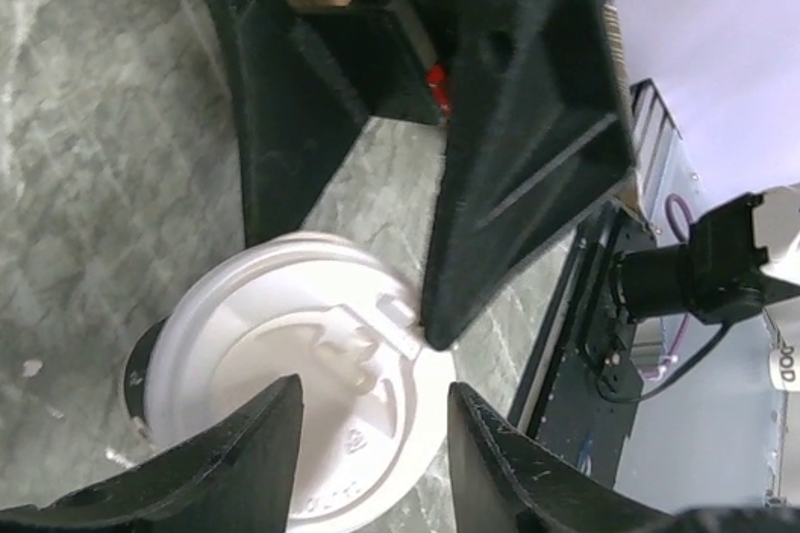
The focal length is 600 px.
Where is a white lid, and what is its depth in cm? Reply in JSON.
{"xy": [305, 305], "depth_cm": 16.4}
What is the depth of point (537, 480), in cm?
8.5
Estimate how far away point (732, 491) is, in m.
0.713
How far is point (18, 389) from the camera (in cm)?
21.9
